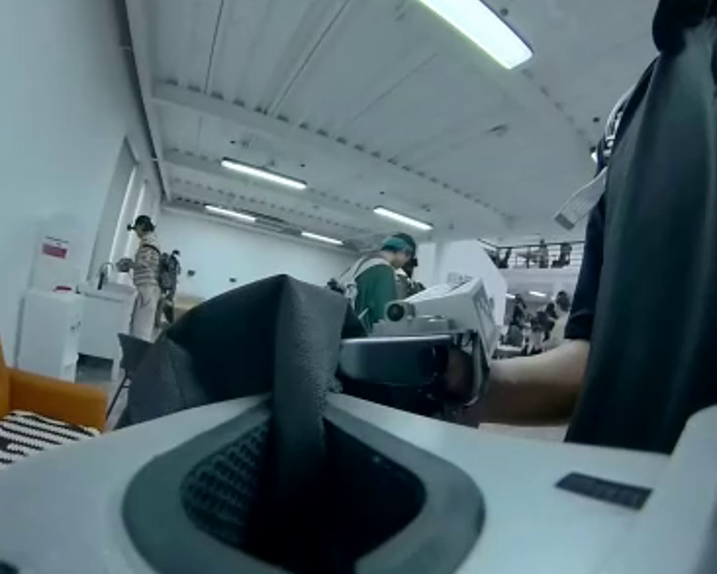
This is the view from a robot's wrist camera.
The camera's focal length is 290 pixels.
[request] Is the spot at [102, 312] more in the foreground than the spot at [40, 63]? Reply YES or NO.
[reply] NO.
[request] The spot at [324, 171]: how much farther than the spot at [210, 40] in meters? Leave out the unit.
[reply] 2.10
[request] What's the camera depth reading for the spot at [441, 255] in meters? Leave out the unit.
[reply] 4.97
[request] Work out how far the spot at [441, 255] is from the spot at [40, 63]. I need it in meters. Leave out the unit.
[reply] 5.17
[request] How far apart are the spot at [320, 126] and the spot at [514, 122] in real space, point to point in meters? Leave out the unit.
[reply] 1.71
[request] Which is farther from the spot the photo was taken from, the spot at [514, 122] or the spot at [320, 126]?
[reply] spot at [320, 126]
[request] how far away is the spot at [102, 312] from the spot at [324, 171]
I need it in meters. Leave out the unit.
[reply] 2.90
